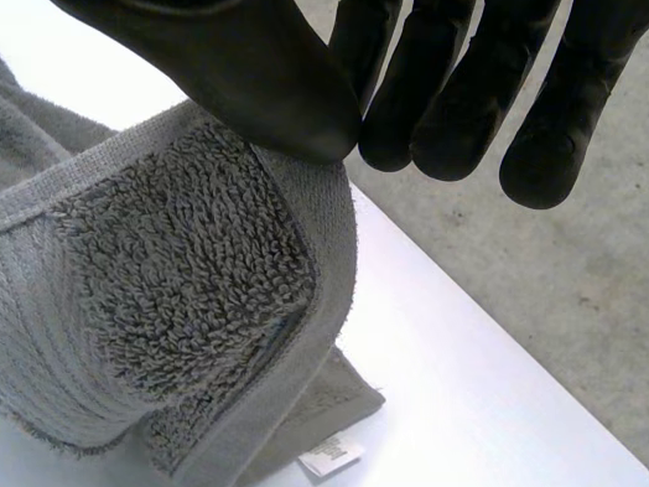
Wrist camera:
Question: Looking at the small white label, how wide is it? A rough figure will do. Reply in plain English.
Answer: The small white label: about 2 cm.

